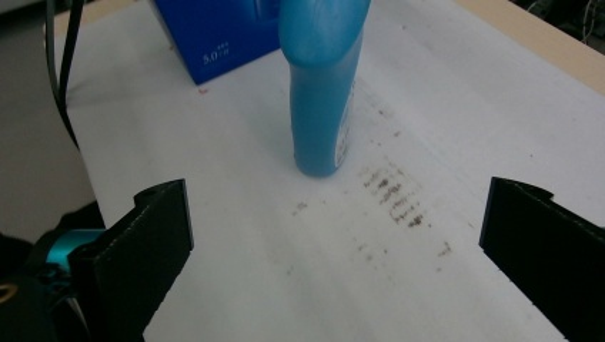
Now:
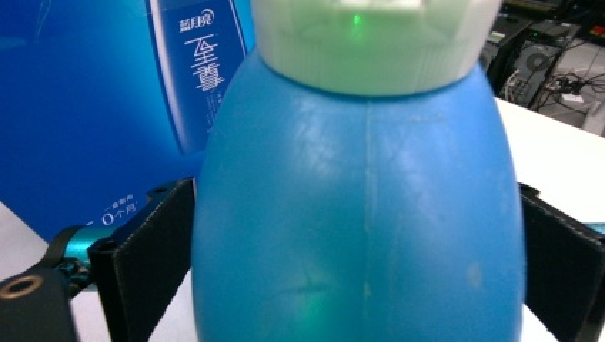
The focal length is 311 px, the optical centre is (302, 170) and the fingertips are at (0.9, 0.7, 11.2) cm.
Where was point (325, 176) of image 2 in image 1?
[313, 4]
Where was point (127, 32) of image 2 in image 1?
out of view
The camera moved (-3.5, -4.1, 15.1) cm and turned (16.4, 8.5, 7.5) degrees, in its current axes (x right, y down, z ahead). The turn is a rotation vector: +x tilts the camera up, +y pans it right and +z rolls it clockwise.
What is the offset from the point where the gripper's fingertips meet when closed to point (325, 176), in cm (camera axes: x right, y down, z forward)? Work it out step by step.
Same point in image 1: (313, 4)
Lens distortion: small
With the camera's turn undone = (313, 4) rotated by (-16.4, -8.5, -7.5) degrees = (253, 107)
Disparity in x = 253 - 325 = -72 px
Pixels from centre = 253 - 302 = -49 px
Depth = (focal length * move right - pixels from centre * move ahead) / disparity = (311 * (-3.5) - (-49) * 15.1) / (-72) = (-1088.5 - (-739.9)) / (-72) = -348.6 / (-72) = 4.8 cm
Right of the camera = (x - centre x) * depth / focal length = (325 - 302) * 4.8 / 311 = 0.4 cm
Down from the camera = (y - centre y) * depth / focal length = (176 - 170) * 4.8 / 311 = 0.1 cm
Offset = (right, down, depth) - fingertips = (0.4, 0.1, 4.8) - (0.9, 0.7, 11.2) = (-0.5, -0.6, -6.4) cm
Between the fingers? no
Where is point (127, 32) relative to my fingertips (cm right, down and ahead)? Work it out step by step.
Same point in image 1: out of view, so can't triangulate
Depth by eye ≈ 15.2 cm
Right of the camera ≈ -8.6 cm
Down from the camera ≈ -6.9 cm
Offset = (right, down, depth) - fingertips = (-8.6, -6.9, 15.2) - (0.9, 0.7, 11.2) = (-9.5, -7.6, 4.0) cm
Between the fingers? no
